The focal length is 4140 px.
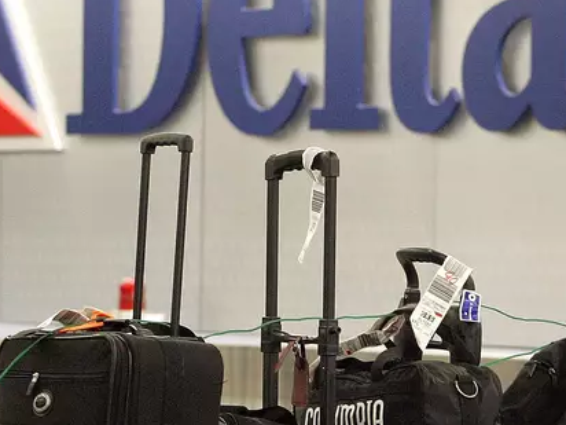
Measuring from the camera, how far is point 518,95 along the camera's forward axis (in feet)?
49.7

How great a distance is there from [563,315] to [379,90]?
4.98 ft

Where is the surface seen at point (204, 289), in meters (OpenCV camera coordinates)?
(-0.33, 0.32, 17.40)

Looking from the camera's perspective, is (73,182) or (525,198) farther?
(73,182)

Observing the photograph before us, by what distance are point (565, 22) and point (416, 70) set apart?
1.19 meters

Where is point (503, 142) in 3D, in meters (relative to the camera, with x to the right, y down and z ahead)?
(0.82, -0.26, 15.39)

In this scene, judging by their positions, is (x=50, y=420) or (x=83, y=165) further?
(x=83, y=165)

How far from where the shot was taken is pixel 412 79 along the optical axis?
15.9 m

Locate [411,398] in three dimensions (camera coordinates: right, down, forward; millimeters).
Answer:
(209, 302, 6747)

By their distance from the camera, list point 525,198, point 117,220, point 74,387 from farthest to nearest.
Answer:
point 117,220 → point 525,198 → point 74,387

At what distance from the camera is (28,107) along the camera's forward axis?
18581 millimetres

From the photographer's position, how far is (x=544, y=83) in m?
15.0

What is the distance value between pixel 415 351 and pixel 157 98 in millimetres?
10456

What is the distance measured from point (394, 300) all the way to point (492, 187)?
1.00m

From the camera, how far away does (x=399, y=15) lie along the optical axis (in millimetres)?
15877

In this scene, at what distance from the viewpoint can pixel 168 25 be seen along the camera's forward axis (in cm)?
1737

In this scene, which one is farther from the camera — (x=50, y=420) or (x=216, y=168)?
(x=216, y=168)

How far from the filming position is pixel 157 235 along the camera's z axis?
17.8 meters

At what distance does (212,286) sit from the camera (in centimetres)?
1735

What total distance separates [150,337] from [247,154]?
10.8m

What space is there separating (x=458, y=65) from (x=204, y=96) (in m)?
1.90

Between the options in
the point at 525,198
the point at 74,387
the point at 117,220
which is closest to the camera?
the point at 74,387

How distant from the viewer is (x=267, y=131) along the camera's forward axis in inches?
662
